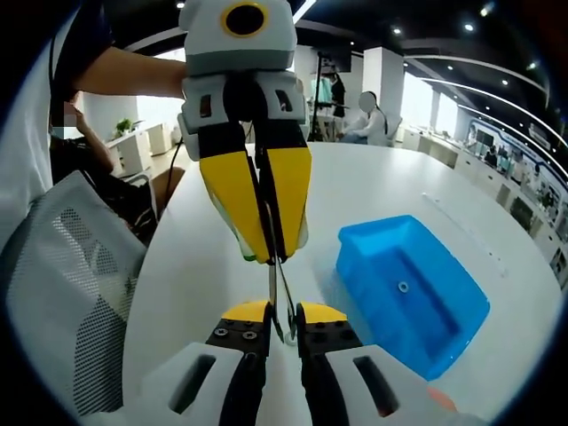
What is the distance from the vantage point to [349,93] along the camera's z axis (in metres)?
3.36

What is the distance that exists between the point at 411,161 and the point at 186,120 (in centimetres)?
82.9

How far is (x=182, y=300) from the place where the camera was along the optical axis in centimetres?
16.0

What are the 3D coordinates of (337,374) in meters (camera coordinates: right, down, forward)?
(0.017, 0.051, 0.043)

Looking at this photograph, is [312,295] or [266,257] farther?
[312,295]

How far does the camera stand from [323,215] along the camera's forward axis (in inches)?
11.56

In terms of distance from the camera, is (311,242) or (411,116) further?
(411,116)

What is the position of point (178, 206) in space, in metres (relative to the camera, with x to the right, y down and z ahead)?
(-0.195, -0.020, 0.303)

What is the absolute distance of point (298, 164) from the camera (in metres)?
0.08

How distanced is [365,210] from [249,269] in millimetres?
219

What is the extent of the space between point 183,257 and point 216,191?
179mm

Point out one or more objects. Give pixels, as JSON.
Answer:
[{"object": "thin metal tweezers", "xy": [273, 287]}, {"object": "mesh chair", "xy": [62, 294]}]

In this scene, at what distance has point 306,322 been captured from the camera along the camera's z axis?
0.08 meters

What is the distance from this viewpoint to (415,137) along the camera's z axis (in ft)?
7.43

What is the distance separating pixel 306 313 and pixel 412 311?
0.15m

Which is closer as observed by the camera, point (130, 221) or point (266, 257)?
point (266, 257)

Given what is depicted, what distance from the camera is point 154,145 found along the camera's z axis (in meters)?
2.89

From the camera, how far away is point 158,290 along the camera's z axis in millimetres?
164
